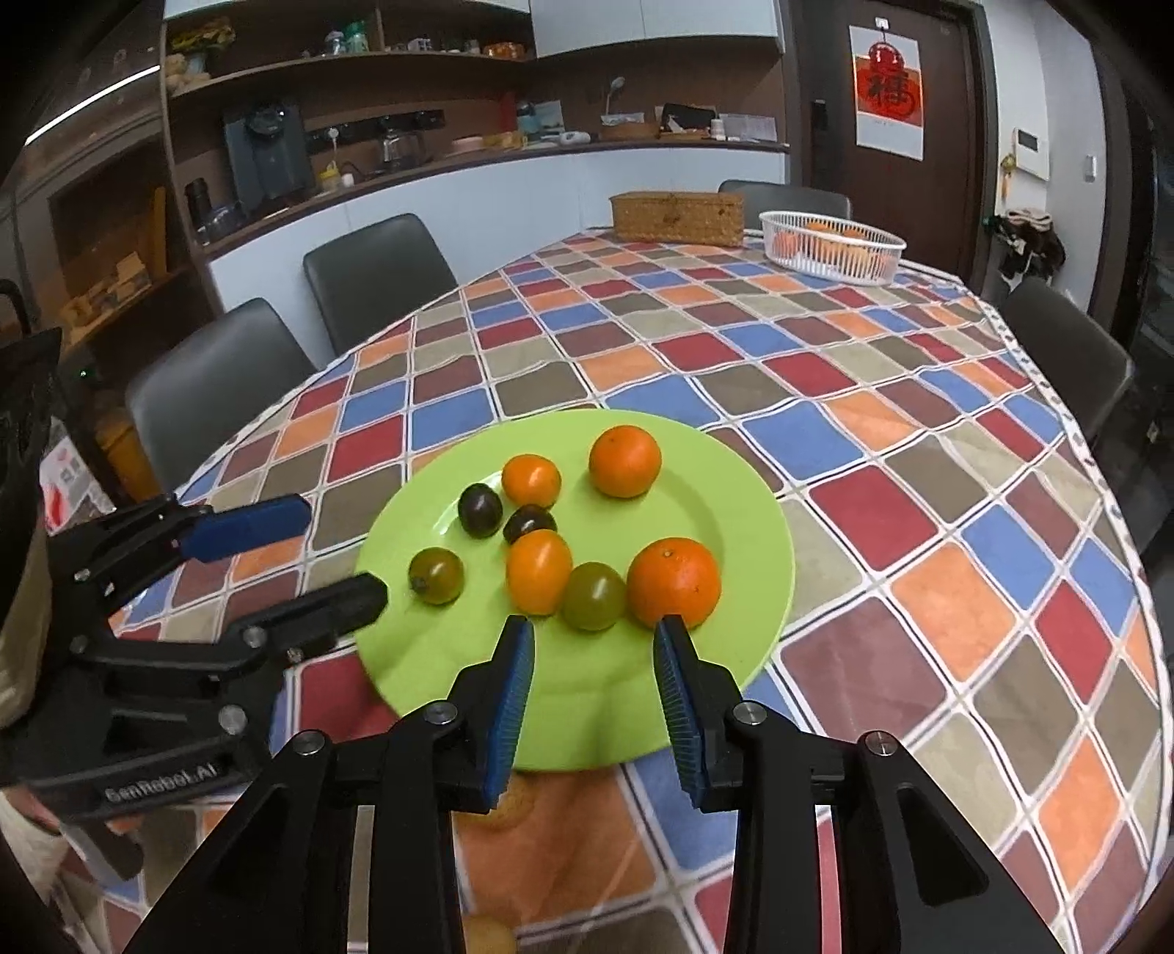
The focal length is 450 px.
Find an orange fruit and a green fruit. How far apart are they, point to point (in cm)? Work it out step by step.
Orange fruit: pixel (674, 574), depth ≈ 17.5 cm
Green fruit: pixel (593, 597), depth ≈ 18.4 cm
Gap in the image plane ≈ 3.4 cm
Depth gap = 18.4 - 17.5 = 0.9 cm
Distance = √(gap in the image plane² + depth gap²) = √(3.4² + 0.9²) = 3.5 cm
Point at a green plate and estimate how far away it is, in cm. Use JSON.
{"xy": [593, 710], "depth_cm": 16.0}
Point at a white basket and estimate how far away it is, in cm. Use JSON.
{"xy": [841, 249], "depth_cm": 54.8}
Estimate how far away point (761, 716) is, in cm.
7.4
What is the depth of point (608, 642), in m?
0.191
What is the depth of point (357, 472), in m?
0.314
